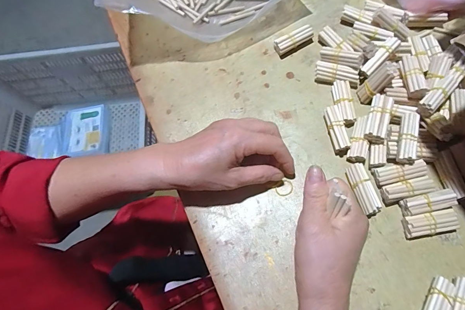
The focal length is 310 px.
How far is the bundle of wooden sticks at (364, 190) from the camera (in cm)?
35.3
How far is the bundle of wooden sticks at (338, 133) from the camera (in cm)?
37.9
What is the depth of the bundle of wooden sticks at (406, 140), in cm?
35.5
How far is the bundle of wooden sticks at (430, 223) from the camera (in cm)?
33.9
